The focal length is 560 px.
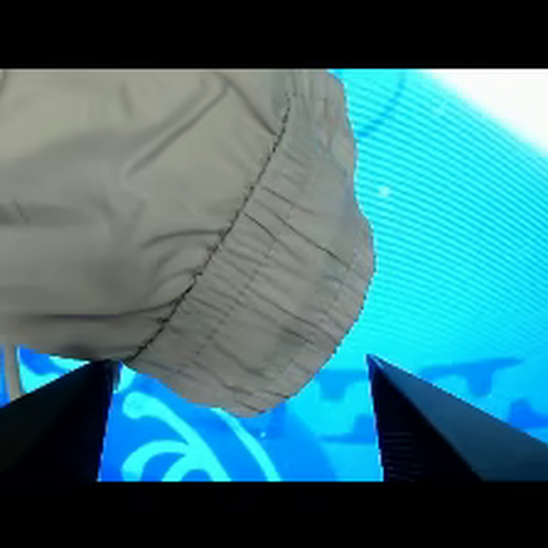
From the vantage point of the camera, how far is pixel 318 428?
0.241 metres

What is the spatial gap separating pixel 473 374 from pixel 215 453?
114 millimetres

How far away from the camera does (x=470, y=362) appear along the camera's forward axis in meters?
0.231

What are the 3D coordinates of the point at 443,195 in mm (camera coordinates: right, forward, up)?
(66, 226, 30)

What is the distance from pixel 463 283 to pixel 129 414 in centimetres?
15.2

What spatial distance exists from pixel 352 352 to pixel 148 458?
103 mm

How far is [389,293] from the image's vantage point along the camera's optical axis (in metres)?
0.231

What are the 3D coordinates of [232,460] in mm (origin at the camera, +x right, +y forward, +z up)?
(-18, 245, -83)

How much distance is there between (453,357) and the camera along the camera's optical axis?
0.231 metres

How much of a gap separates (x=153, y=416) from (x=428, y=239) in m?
0.139

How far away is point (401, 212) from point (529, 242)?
49 millimetres

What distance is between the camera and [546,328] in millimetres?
226

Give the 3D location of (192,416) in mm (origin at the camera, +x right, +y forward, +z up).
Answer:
(-36, 245, -63)

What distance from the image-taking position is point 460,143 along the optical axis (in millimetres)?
224

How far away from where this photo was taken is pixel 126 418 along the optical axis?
0.246 metres

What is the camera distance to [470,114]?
22.3 cm

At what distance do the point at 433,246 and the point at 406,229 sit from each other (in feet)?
0.041

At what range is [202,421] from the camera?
9.63 inches
